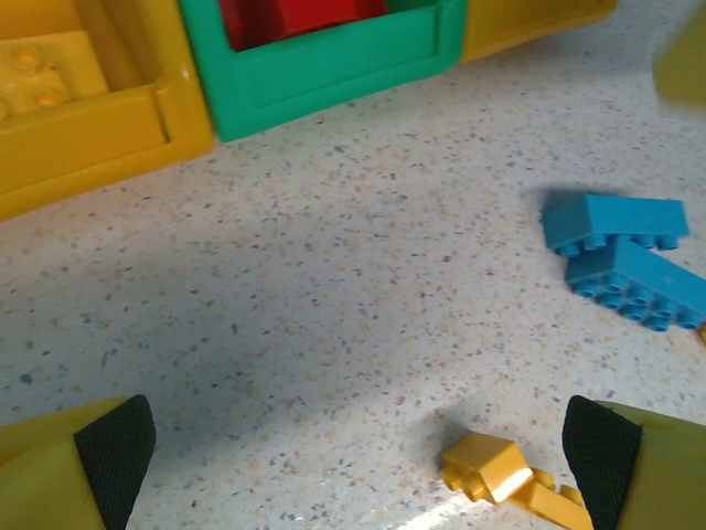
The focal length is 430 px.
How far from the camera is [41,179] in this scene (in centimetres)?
13.7

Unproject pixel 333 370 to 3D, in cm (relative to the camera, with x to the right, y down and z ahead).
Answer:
(-0.8, 4.5, 18.2)

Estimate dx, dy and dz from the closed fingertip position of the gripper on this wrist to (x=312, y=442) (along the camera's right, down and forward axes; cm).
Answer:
(-1.7, 3.7, 8.0)

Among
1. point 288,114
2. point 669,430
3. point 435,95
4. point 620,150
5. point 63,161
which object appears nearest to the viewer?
point 669,430

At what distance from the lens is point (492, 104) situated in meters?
0.242

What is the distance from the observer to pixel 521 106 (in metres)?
0.248

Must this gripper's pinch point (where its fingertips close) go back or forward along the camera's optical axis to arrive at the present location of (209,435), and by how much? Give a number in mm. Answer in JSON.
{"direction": "forward", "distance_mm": 70}

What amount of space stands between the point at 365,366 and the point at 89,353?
0.353 ft

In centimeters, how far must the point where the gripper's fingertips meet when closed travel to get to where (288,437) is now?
8.9

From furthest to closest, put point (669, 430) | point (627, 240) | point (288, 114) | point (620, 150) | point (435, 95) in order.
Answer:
point (620, 150), point (435, 95), point (627, 240), point (288, 114), point (669, 430)

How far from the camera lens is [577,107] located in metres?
0.261

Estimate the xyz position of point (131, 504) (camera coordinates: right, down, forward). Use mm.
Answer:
(-45, 49, 87)

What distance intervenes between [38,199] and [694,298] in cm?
28.3

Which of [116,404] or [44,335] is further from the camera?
[44,335]

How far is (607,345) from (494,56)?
6.87 inches

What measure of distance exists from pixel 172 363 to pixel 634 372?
22.8 cm

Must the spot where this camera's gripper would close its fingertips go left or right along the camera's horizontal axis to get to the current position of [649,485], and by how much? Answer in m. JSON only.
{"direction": "right", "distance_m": 0.046}

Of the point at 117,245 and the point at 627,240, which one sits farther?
the point at 627,240

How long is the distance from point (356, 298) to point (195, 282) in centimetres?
6.9

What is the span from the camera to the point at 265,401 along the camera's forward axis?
171 millimetres

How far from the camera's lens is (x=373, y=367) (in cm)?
18.7

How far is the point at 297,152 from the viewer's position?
20.1 centimetres

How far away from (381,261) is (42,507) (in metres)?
0.154

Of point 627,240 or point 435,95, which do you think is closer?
point 627,240

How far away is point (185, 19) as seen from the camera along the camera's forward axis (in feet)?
0.434

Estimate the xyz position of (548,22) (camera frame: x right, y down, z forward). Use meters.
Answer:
(0.102, -0.126, 0.222)

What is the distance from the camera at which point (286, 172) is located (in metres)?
0.197
